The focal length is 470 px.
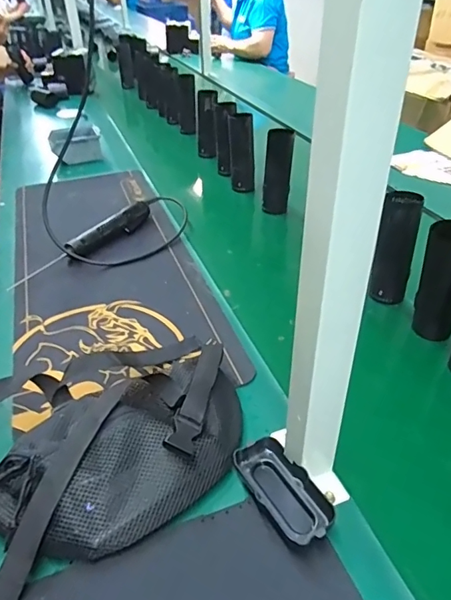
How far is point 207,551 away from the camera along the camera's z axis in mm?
430

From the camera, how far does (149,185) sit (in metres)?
1.143

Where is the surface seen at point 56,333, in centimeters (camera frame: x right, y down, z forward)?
(-24.4, 4.8, 68.4)

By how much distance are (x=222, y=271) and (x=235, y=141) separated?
0.408 meters

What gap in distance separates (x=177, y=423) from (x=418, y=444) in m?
0.399

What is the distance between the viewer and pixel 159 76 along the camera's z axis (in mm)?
1599

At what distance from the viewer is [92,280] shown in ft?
2.633

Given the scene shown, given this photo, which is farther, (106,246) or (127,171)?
(127,171)

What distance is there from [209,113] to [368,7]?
1.070m

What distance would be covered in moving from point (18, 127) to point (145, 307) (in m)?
1.202

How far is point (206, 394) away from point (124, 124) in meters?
1.840

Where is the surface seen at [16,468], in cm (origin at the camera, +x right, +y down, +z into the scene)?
(-19.9, 16.1, 45.1)

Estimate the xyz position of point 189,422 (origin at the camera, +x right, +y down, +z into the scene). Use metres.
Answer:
(-0.037, 0.126, 0.482)

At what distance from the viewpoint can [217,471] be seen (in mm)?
473

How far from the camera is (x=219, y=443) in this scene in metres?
0.487

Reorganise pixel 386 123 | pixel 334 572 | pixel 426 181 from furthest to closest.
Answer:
pixel 426 181 > pixel 334 572 > pixel 386 123

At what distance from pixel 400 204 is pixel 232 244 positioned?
1.152 feet

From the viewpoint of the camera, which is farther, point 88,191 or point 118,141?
point 118,141

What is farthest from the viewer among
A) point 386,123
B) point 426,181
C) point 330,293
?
point 426,181

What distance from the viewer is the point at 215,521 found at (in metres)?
0.447

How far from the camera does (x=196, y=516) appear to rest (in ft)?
1.469

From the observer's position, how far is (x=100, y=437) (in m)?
0.460

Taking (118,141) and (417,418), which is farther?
(118,141)
